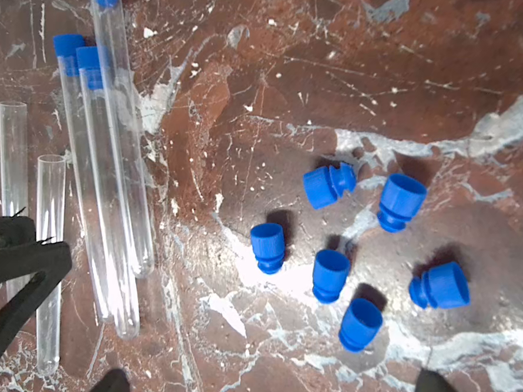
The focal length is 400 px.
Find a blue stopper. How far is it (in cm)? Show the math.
Position in the image: (405, 193)
Edge pixels: (385, 230), (411, 178)
Span in the image = √((411 - 385)² + (230 - 178)²) = 58 px
Real span ≈ 2.3 cm
Distance from the camera = focal length · real span / span in the image = 400 · 2.3 / 58 = 15.9 cm
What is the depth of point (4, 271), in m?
0.168
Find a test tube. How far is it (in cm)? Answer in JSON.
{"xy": [111, 39], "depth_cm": 20.8}
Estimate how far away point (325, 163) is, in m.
0.180
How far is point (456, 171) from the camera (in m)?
0.158
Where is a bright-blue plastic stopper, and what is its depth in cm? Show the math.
Position in the image: (441, 288)
Edge pixels: (410, 297), (466, 281)
Span in the image = √((466 - 410)² + (297 - 281)²) = 58 px
Real span ≈ 2.2 cm
Distance from the camera = focal length · real span / span in the image = 400 · 2.2 / 58 = 15.2 cm
